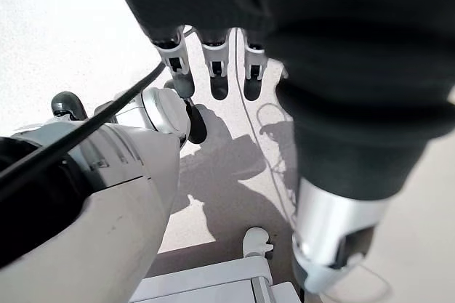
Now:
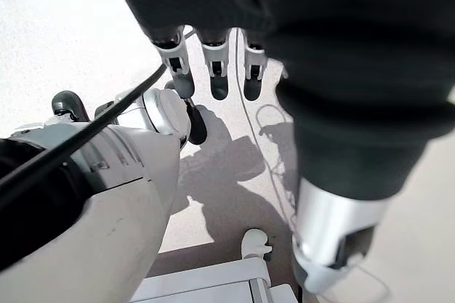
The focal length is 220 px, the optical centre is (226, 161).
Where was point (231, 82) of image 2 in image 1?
[231, 81]
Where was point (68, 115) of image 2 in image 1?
[68, 115]
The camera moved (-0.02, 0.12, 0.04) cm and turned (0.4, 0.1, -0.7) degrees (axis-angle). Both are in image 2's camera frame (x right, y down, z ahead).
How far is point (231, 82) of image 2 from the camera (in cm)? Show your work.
Same point in image 1: (231, 81)
Lens distortion: small
Corrected for the turn = (231, 81) rotated by (-0.4, -0.1, 0.7) degrees = (232, 83)
Disparity in x = 232 − 231 = 1 px, too small to triangulate
Depth by eye ≈ 64.8 cm
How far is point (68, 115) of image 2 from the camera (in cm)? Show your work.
Same point in image 1: (68, 115)
Lens distortion: small
Corrected for the turn = (68, 115) rotated by (-0.4, -0.1, 0.7) degrees = (68, 115)
Disparity in x = 68 − 68 = 0 px, too small to triangulate
Depth by eye ≈ 58.8 cm
